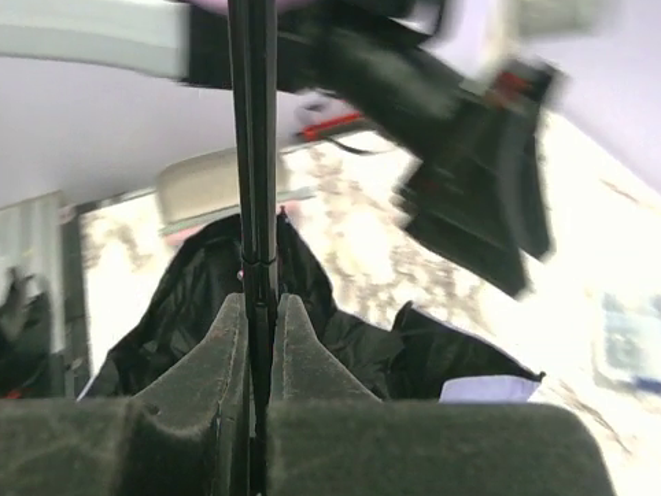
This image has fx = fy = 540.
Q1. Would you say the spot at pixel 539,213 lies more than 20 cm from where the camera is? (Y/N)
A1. Y.

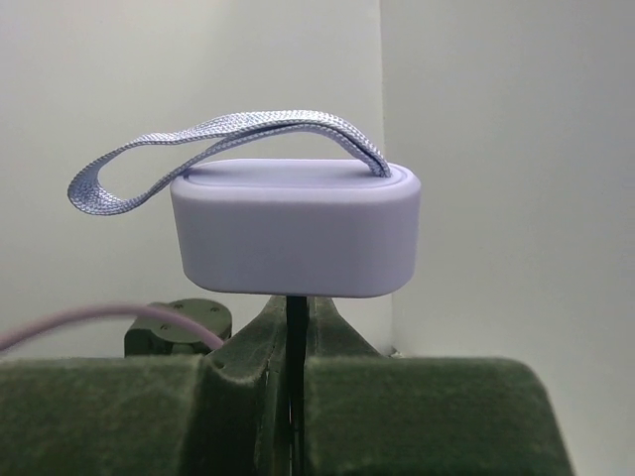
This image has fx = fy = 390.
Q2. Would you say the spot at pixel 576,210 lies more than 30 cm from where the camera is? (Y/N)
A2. Y.

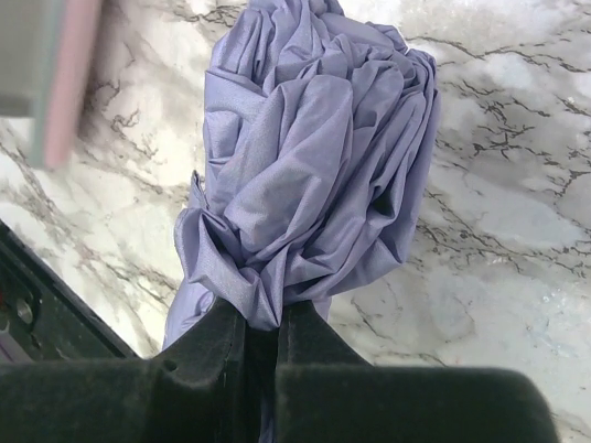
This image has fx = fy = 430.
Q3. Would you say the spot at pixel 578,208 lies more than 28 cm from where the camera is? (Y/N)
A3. N.

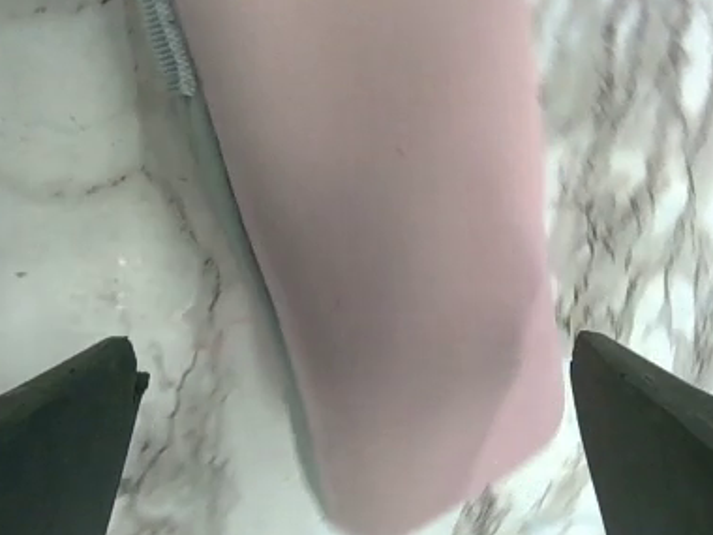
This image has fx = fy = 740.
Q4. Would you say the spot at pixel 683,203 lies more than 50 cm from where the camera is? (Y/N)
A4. N.

